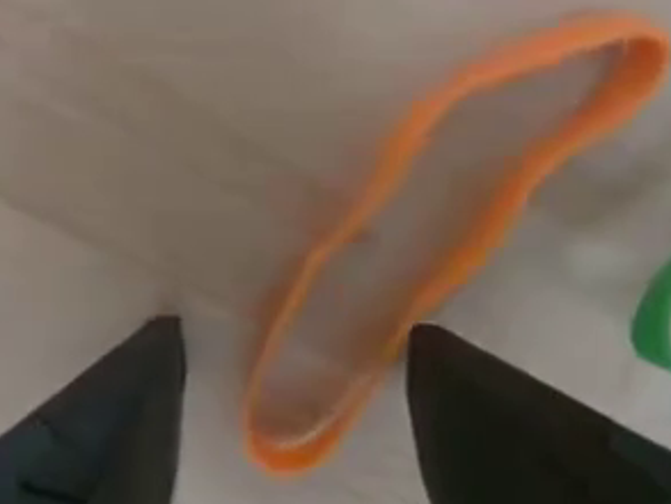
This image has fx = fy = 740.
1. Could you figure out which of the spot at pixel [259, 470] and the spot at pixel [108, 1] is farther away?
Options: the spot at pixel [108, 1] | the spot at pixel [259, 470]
the spot at pixel [259, 470]
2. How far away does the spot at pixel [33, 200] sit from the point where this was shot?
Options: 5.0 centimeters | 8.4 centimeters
8.4 centimeters
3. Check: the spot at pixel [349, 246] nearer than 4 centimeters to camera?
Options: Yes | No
No
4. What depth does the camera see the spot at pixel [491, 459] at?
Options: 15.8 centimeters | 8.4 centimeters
8.4 centimeters
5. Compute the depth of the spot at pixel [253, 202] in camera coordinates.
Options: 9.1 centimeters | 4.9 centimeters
9.1 centimeters
